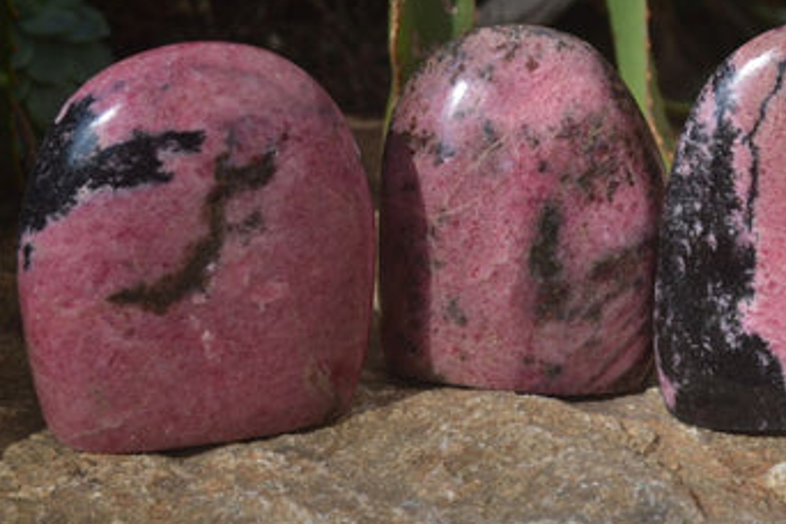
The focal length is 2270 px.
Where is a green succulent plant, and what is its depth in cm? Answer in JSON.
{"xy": [54, 14], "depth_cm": 79.7}
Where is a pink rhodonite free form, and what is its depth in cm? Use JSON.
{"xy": [194, 256], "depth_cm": 59.8}
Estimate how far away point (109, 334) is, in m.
0.60
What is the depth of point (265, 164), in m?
0.60
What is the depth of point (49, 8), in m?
0.80
